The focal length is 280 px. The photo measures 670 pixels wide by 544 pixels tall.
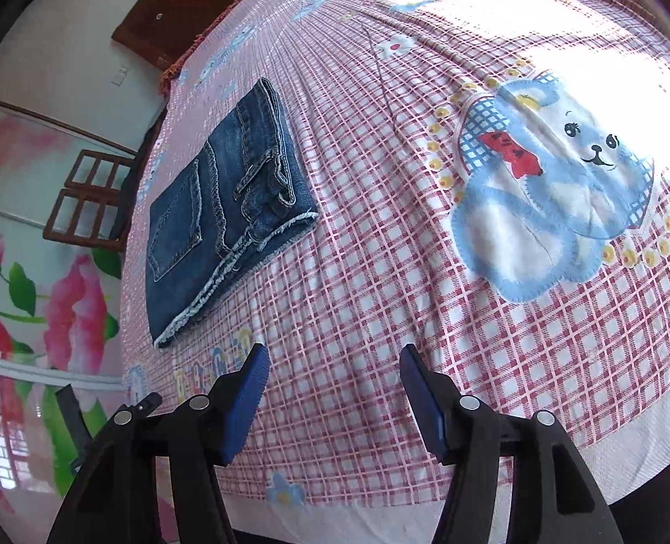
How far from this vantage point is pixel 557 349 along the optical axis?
0.10 m

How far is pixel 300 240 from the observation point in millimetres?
204

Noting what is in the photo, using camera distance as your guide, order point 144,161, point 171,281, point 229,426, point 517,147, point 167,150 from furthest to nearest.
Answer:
point 144,161
point 167,150
point 171,281
point 517,147
point 229,426

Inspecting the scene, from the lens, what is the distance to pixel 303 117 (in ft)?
0.80

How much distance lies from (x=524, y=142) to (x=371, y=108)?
125mm

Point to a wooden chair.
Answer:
(90, 198)

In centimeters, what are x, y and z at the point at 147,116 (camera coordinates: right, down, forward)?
(-137.1, -116.5, 143.6)

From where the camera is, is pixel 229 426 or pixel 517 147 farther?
pixel 517 147

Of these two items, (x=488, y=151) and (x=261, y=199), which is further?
(x=261, y=199)

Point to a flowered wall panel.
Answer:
[32,296]

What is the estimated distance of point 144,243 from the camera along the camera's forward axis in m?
0.48

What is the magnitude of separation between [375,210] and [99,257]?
1727 mm

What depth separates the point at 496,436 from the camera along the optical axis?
55mm

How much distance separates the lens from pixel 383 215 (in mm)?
169

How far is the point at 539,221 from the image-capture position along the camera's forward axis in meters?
0.11

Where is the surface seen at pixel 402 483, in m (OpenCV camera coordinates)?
(0.039, 0.122, 0.122)

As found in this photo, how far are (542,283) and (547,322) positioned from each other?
19 millimetres

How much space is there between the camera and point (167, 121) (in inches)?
30.02

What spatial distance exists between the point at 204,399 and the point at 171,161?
63.8 centimetres
